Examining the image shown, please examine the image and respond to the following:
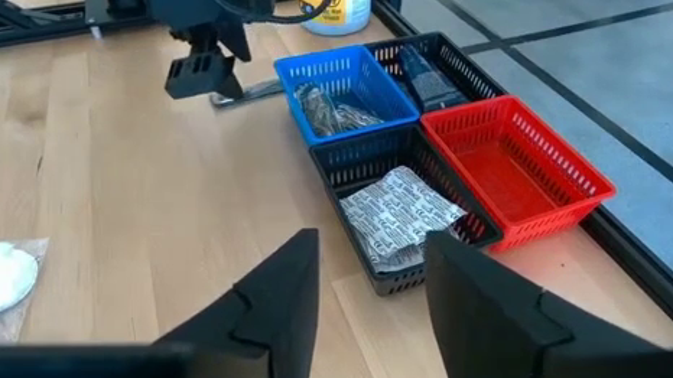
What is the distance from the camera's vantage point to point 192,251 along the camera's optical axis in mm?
416

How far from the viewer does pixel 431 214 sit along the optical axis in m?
0.404

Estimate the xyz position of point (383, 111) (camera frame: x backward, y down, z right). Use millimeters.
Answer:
(-519, -86, 52)

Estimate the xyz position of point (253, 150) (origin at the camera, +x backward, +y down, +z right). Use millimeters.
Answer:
(-510, -42, -91)

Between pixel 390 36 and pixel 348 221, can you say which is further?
pixel 390 36

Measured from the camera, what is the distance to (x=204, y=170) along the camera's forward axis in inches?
19.14

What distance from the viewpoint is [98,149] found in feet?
1.671

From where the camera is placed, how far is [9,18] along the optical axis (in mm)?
642

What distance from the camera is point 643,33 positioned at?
7.797 feet

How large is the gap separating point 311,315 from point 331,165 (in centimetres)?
36.6

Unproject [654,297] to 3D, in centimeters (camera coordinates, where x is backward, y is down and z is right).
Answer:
(-38.3, 8.8, 25.9)

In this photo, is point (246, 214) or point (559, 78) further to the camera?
point (559, 78)

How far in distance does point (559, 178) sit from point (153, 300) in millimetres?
380

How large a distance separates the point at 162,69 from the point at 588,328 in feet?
2.104

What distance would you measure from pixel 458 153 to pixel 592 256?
16.1 centimetres

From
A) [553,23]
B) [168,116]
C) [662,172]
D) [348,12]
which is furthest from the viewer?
[553,23]

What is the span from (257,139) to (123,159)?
0.144 m

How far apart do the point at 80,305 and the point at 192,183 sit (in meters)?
0.152

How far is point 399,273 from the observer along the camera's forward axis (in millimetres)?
364

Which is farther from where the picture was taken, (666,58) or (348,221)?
(666,58)

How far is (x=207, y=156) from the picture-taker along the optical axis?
0.502 metres

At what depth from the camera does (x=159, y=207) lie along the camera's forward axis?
0.452 m

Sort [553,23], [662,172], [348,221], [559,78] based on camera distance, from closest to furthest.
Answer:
[348,221]
[662,172]
[559,78]
[553,23]
